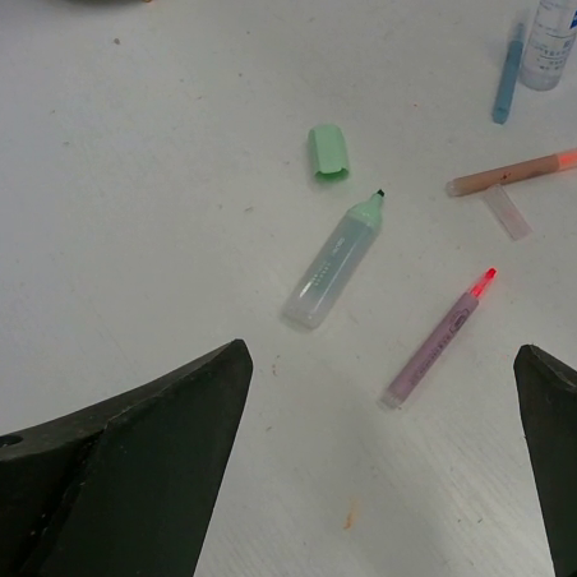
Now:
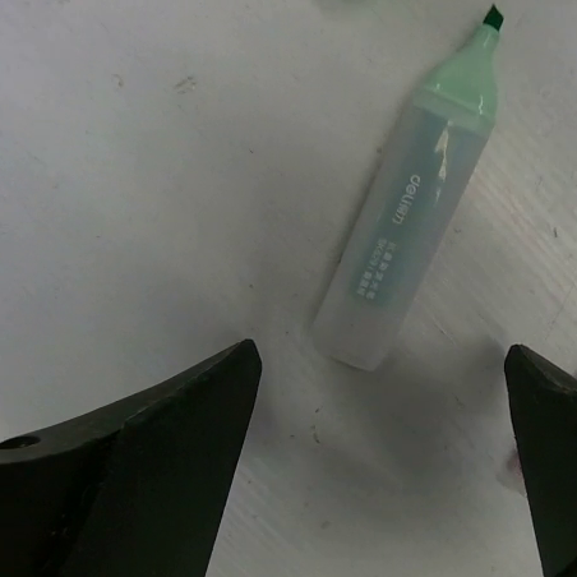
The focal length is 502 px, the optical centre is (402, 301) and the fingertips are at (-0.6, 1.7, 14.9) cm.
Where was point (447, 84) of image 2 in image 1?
[360, 210]
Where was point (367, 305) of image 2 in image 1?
[314, 289]
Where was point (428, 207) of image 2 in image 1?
[348, 253]
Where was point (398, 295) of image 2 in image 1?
[330, 289]
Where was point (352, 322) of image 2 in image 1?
[306, 299]
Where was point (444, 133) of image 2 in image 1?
[358, 226]
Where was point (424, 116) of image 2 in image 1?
[349, 219]
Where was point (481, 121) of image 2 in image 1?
[375, 225]
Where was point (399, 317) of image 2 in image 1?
[329, 303]
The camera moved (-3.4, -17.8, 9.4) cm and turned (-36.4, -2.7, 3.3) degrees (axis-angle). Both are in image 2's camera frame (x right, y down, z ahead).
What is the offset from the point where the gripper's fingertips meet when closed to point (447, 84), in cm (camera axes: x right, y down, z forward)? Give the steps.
Match in image 1: (360, 210)
Lens distortion: small
With the camera's turn undone = (360, 210) rotated by (36.4, 2.7, -3.3) degrees = (352, -226)
Shift in y = -226 − 84 = -310 px
Pixels from centre = -226 − 301 = -527 px
Depth = (focal length × move down − pixels from centre × move ahead) / shift = (502 × (-17.8) − (-527) × 9.4) / (-310) = (-8935.6 − (-4953.8)) / (-310) = -3981.8 / (-310) = 12.8 cm
Right of the camera = (x − centre x) × depth / focal length = (447 − 402) × 12.8 / 502 = 1.1 cm
Down from the camera = (y − centre y) × depth / focal length = (84 − 301) × 12.8 / 502 = -5.5 cm
From the fingertips = (right, down, depth) − fingertips = (1.1, -5.5, 12.8) − (-0.6, 1.7, 14.9) = (1.7, -7.2, -2.1) cm
If I closed now, would that point be between the fingertips? no
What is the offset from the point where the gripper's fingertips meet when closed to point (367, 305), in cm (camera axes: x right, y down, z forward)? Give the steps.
Match in image 1: (314, 289)
Lens distortion: small
With the camera's turn undone = (314, 289) rotated by (36.4, 2.7, -3.3) degrees = (308, -79)
Shift in y = -79 − 305 = -384 px
Pixels from centre = -79 − 301 = -380 px
Depth = (focal length × move down − pixels from centre × move ahead) / shift = (502 × (-17.8) − (-380) × 9.4) / (-384) = (-8935.6 − (-3572)) / (-384) = -5363.6 / (-384) = 14.0 cm
Right of the camera = (x − centre x) × depth / focal length = (367 − 402) × 14.0 / 502 = -1.0 cm
Down from the camera = (y − centre y) × depth / focal length = (305 − 301) × 14.0 / 502 = 0.1 cm
From the fingertips = (right, down, depth) − fingertips = (-1.0, 0.1, 14.0) − (-0.6, 1.7, 14.9) = (-0.4, -1.6, -0.9) cm
If I closed now, would that point be between the fingertips? maybe
